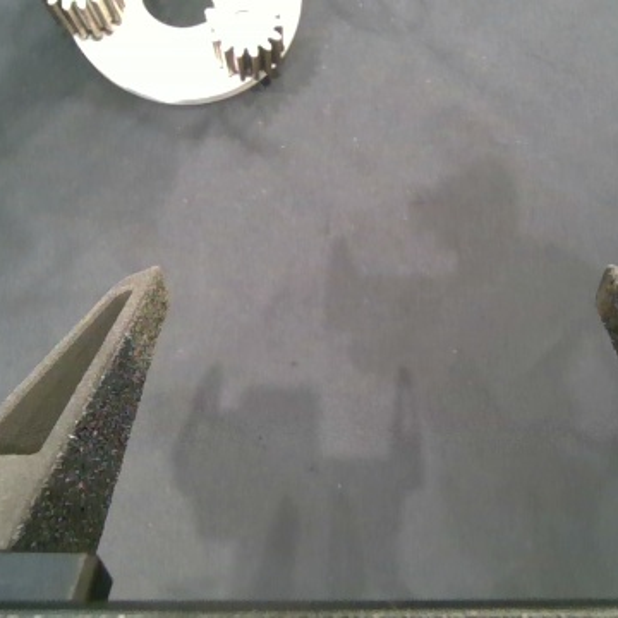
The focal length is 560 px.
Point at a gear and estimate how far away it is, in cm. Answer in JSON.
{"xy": [241, 26], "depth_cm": 30.7}
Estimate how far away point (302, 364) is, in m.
0.31
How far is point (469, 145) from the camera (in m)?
0.34
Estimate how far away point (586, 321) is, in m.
0.33
